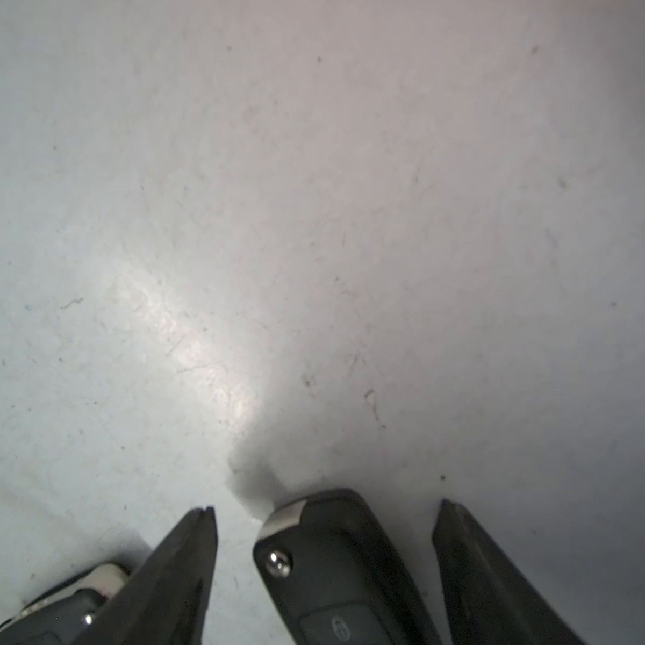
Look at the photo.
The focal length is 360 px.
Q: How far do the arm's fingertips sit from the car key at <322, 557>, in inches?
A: 0.3 in from the fingertips.
